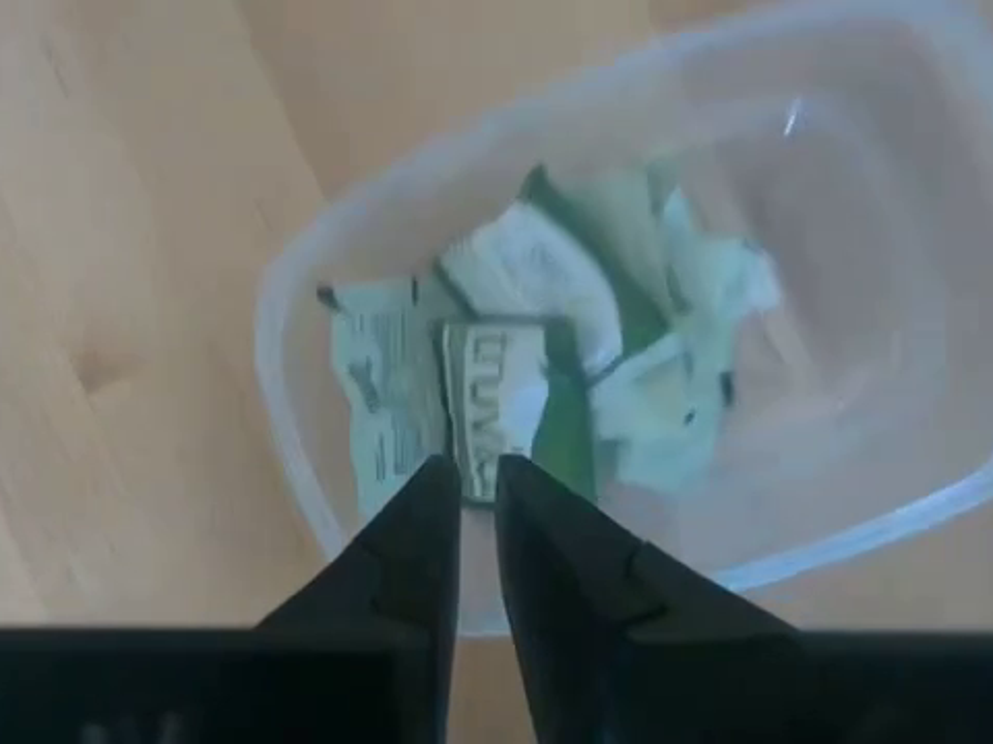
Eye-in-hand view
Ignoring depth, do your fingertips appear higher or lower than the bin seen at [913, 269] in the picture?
lower
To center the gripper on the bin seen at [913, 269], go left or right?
right
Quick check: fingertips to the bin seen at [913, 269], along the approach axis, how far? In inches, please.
approx. 2.2 inches
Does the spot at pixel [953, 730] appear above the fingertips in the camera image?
no
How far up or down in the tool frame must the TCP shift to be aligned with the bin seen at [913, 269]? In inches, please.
0.9 inches up
